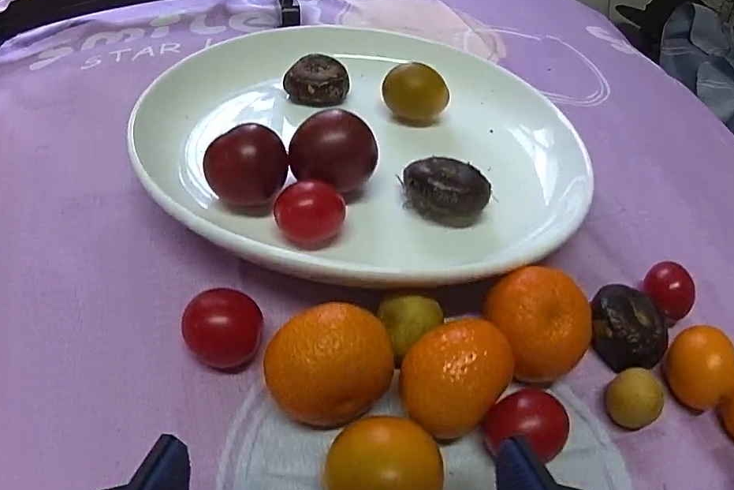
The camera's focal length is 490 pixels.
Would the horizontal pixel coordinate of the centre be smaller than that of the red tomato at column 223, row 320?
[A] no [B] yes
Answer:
A
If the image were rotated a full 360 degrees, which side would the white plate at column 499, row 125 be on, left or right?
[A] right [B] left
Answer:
A
